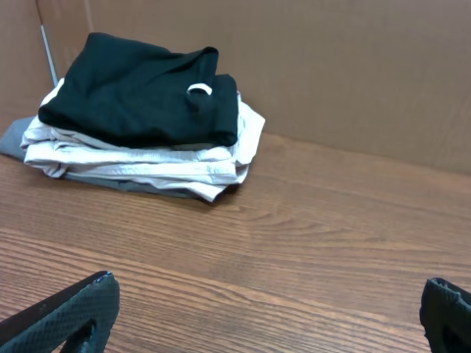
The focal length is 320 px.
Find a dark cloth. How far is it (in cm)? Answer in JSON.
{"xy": [124, 103], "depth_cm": 38.6}
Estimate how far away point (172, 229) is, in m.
0.353
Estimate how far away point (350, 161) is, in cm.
57.7
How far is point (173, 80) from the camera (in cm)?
44.1
